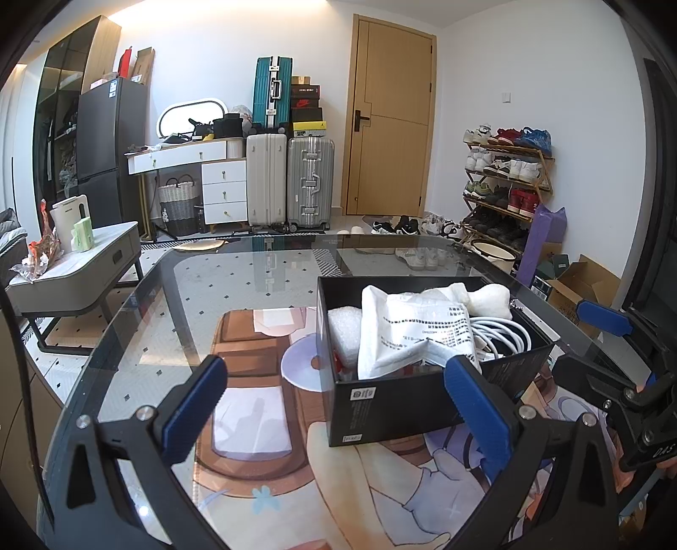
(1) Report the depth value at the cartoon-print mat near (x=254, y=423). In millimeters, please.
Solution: About 166mm
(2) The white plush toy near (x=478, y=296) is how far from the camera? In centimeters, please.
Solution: About 20.9cm
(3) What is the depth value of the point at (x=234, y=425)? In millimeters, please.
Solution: About 161mm
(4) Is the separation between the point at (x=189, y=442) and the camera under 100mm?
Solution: Yes
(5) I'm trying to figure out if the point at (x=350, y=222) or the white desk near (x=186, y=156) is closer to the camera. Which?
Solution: The white desk near (x=186, y=156)
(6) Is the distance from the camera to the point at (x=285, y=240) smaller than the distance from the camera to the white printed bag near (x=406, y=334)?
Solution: No
